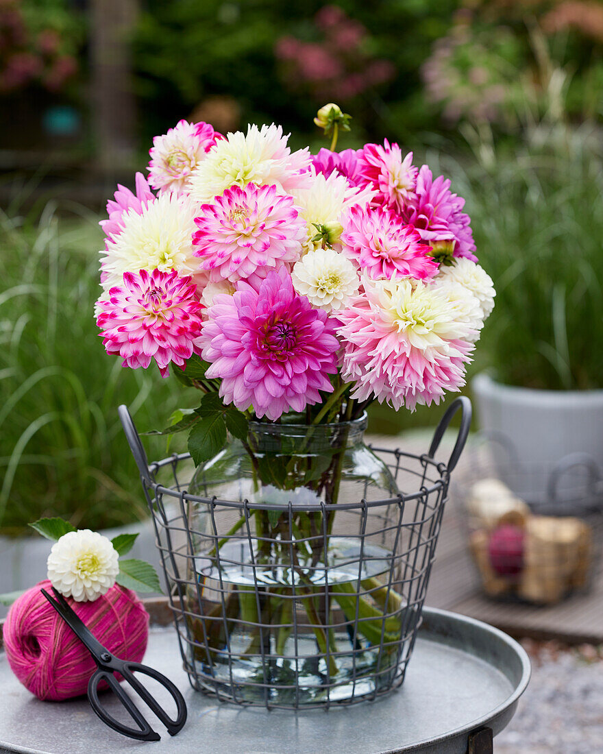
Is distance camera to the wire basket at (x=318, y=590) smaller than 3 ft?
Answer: no
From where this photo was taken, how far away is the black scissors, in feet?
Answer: 4 ft
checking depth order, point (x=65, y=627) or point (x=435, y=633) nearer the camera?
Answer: point (x=65, y=627)
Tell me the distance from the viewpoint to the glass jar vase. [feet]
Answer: 4 ft
